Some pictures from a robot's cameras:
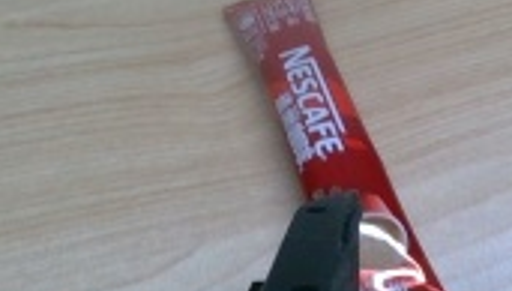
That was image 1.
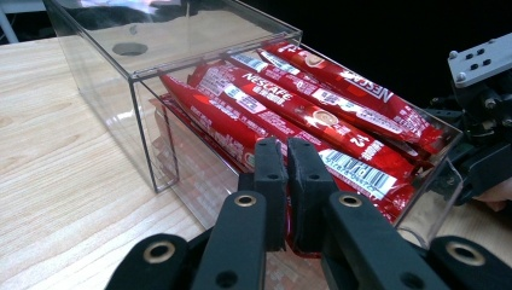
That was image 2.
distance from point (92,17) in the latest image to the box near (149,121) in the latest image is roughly 170 mm
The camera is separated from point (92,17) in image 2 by 260 mm.
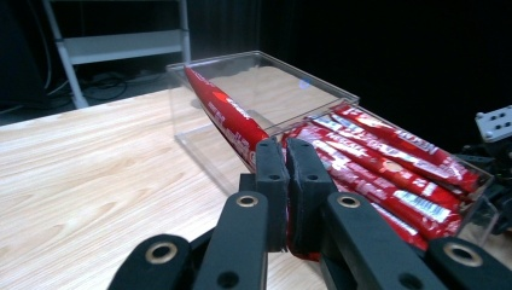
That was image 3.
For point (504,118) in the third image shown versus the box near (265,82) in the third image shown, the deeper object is the box near (265,82) in the third image shown.
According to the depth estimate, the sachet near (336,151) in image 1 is 159 mm from the camera.
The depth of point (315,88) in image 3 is 340 mm.
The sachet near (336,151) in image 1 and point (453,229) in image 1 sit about 34 mm from each other.
